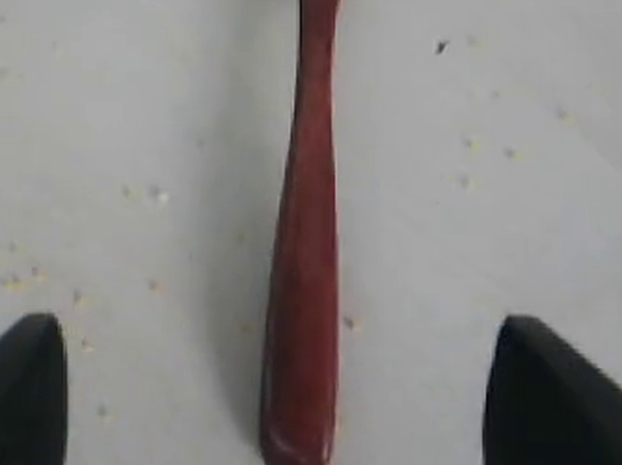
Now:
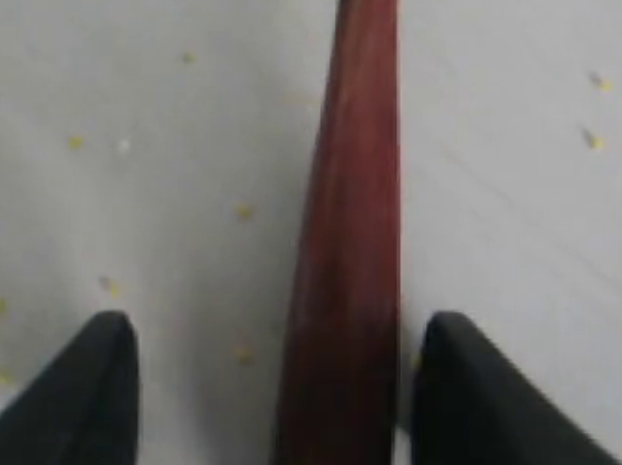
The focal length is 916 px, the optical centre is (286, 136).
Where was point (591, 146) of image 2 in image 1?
[465, 185]
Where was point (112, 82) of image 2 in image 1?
[153, 156]
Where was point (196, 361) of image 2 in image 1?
[211, 333]
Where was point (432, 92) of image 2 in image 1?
[360, 154]
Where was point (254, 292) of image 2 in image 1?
[248, 287]
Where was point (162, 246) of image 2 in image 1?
[188, 259]
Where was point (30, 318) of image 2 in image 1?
[103, 309]
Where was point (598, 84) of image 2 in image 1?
[468, 145]
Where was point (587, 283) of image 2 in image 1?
[466, 274]
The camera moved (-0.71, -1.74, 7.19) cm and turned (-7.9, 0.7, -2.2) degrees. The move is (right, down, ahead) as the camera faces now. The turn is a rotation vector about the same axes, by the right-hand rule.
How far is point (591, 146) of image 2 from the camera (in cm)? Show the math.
In image 1: (465, 185)
Lens distortion: small
With the camera's turn undone = (465, 185) rotated by (7.9, -0.7, 2.2) degrees = (454, 65)
Parallax in x = 454 - 591 = -137 px
Pixels from centre = 454 - 286 = 168 px
Depth = (focal length · move right - pixels from centre · move ahead) / parallax = (916 · (-0.71) - 168 · 7.19) / (-137) = (-650.36 - 1207.92) / (-137) = -1858.28 / (-137) = 13.6 cm
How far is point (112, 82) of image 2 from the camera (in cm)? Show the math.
In image 1: (153, 156)
Lens distortion: small
With the camera's turn undone = (153, 156) rotated by (7.9, -0.7, 2.2) degrees = (142, 24)
Parallax in y = 24 - 82 = -58 px
Pixels from centre = 24 - 136 = -112 px
Depth = (focal length · move down - pixels from centre · move ahead) / parallax = (916 · (-1.74) - (-112) · 7.19) / (-58) = (-1593.84 - (-805.28)) / (-58) = -788.56 / (-58) = 13.6 cm
